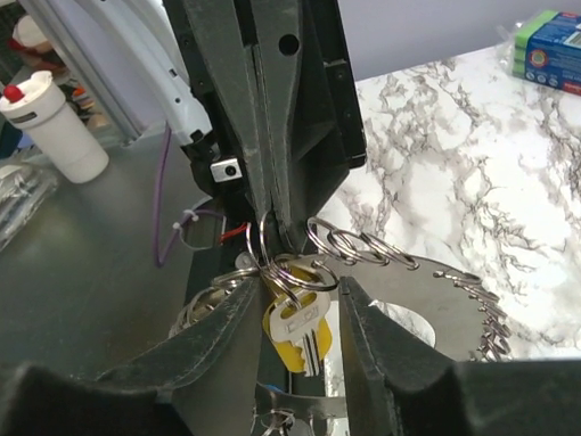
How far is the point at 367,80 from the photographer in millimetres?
735

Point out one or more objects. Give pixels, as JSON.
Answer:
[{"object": "flat silvery ring", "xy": [451, 294]}, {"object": "yellow-headed key", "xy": [301, 334]}]

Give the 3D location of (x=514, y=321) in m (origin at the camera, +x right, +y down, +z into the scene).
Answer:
(0.205, 0.095, 0.395)

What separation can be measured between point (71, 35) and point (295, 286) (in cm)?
71.6

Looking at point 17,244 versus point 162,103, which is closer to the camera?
point 162,103

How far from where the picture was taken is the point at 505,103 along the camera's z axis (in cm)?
59.4

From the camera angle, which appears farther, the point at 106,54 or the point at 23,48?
the point at 23,48

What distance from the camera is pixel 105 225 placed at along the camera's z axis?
2.239 feet

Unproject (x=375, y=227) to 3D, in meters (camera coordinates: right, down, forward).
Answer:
(0.100, 0.011, 0.522)

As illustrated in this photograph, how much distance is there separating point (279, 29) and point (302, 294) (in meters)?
0.099

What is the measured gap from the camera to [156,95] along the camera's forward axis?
0.468 metres

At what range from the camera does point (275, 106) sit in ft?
0.538

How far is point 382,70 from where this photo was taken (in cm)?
76.0

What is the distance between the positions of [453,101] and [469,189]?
0.178 metres

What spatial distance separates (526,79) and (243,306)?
64.1 cm

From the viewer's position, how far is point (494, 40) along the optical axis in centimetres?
71.8

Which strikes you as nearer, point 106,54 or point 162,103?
point 162,103

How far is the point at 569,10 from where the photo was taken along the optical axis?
26.90 inches
